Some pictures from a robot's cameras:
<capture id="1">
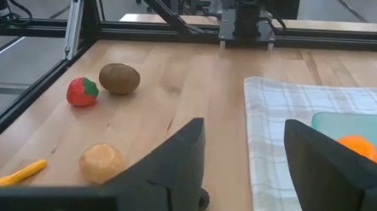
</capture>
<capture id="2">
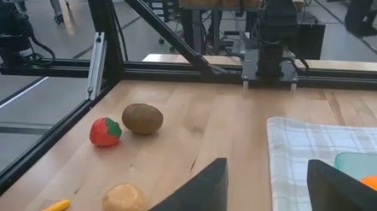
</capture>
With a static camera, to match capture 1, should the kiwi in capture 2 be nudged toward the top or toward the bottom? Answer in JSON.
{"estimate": "toward the top"}

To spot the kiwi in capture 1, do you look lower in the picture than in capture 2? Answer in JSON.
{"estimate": "no"}

